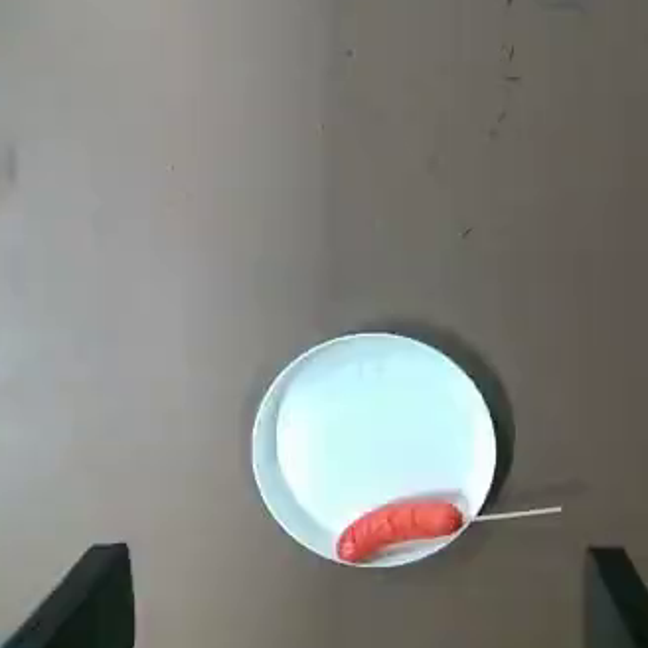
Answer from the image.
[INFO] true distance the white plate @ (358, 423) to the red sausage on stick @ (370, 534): 82 mm.
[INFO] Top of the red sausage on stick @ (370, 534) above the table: 30 mm.
